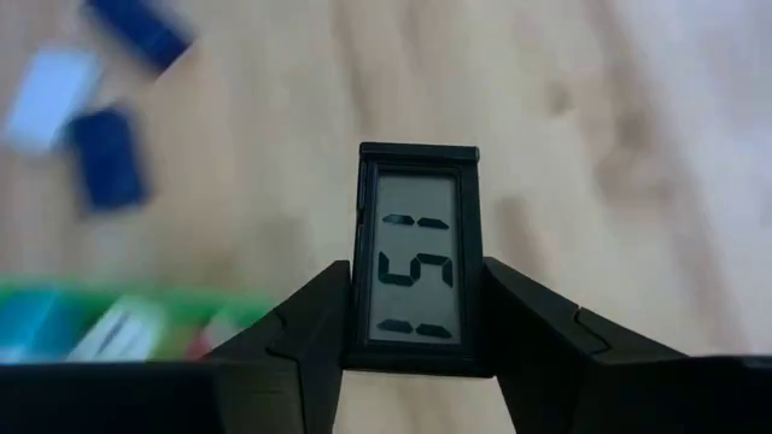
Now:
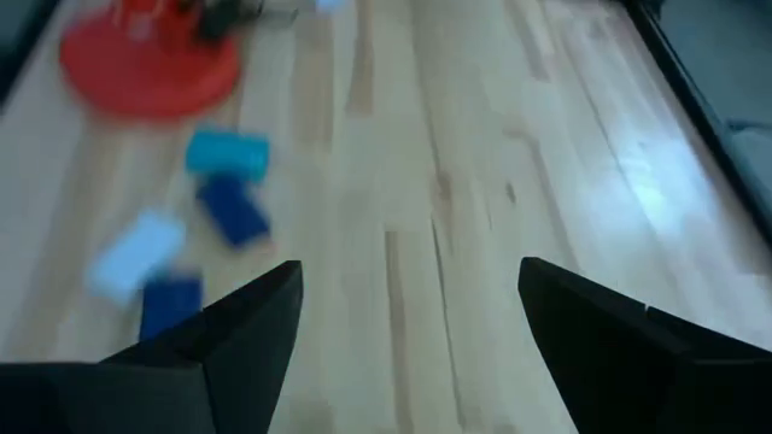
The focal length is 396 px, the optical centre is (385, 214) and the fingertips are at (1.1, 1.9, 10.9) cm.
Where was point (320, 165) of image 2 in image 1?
out of view
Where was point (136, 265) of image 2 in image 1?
[51, 118]
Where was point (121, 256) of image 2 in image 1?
[30, 110]
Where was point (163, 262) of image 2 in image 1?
[80, 106]
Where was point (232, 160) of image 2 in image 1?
out of view
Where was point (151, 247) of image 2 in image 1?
[58, 93]
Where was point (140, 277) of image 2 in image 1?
[58, 127]
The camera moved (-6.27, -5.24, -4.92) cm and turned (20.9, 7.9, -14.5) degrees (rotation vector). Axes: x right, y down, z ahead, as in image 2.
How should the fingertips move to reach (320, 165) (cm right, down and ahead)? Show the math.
Match in image 1: out of view, so can't triangulate
Depth: about 35.7 cm
Right of the camera = (x - centre x) * depth / focal length = (320 - 385) * 35.7 / 396 = -5.9 cm
Down from the camera = (y - centre y) * depth / focal length = (165 - 214) * 35.7 / 396 = -4.4 cm
Offset = (right, down, depth) - fingertips = (-5.9, -4.4, 35.7) - (1.1, 1.9, 10.9) = (-7.0, -6.3, 24.8) cm
Between the fingers? no
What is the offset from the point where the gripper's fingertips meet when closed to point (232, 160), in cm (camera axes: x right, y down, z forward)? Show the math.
Match in image 1: out of view, so can't triangulate
Depth: about 32.5 cm
Right of the camera = (x - centre x) * depth / focal length = (232 - 385) * 32.5 / 396 = -12.6 cm
Down from the camera = (y - centre y) * depth / focal length = (160 - 214) * 32.5 / 396 = -4.4 cm
Offset = (right, down, depth) - fingertips = (-12.6, -4.4, 32.5) - (1.1, 1.9, 10.9) = (-13.7, -6.3, 21.6) cm
Between the fingers? no
